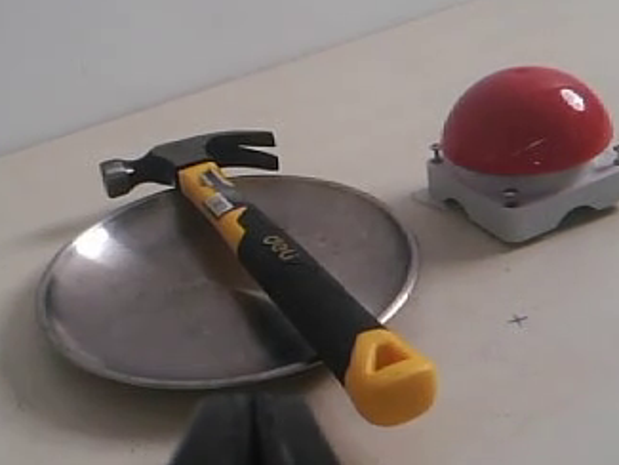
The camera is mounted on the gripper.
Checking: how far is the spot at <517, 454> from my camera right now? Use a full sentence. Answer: From the lens, the spot at <517, 454> is about 390 mm away.
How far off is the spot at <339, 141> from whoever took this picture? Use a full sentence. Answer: The picture puts the spot at <339, 141> at a depth of 659 mm.
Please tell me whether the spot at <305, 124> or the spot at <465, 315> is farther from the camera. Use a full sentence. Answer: Depth comparison of the spot at <305, 124> and the spot at <465, 315>: the farther is the spot at <305, 124>.
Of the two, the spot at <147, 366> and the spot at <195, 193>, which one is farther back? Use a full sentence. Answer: For the spot at <147, 366> versus the spot at <195, 193>, the deeper object is the spot at <195, 193>.
